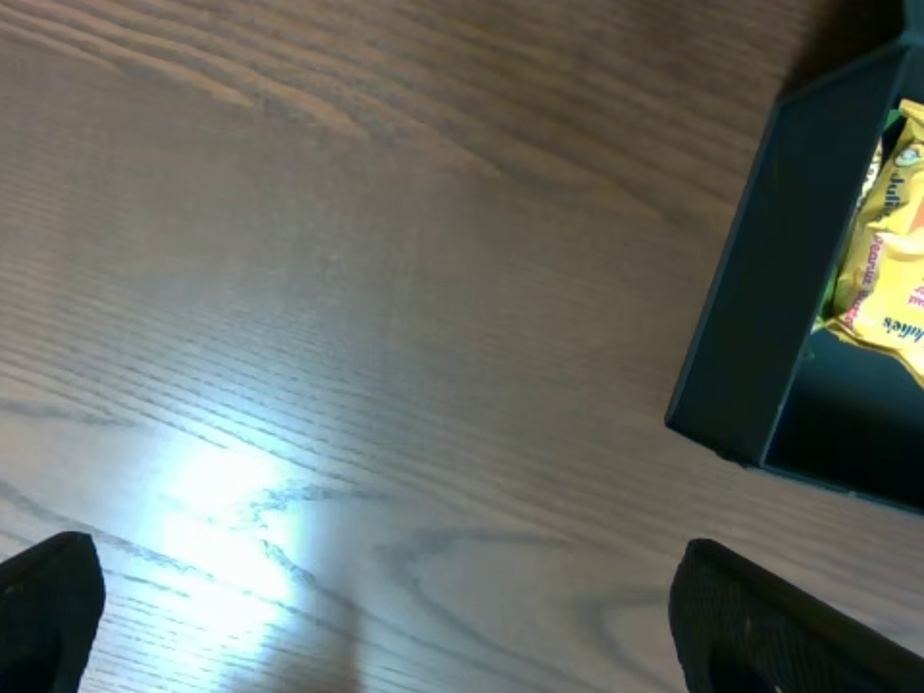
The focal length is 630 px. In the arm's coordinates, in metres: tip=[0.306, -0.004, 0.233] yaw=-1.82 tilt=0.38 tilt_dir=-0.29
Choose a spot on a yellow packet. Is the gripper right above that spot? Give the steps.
Yellow packet: at (923, 224)
Where the gripper would land: (372, 375)
Error right in the image ≈ 0.237 m
Error up in the image ≈ 0.076 m
Image right, in the arm's axes = (cos(yaw), sin(yaw)) = (cos(-1.82), sin(-1.82)) = (-0.247, -0.969)
Image up, in the arm's axes = (-sin(yaw), cos(yaw)) = (0.969, -0.247)
Move = error right × image right + error up × image up = 0.237 × (-0.247, -0.969) + 0.076 × (0.969, -0.247) = (0.015, -0.248) m
Target = tip + move = (0.306, -0.004) + (0.015, -0.248) = (0.321, -0.252) m
Length of the move = √(0.015² + (-0.248)²) = 0.248 m
Lined up (within 0.02 m)? 0.248 ≥ 0.02, so no
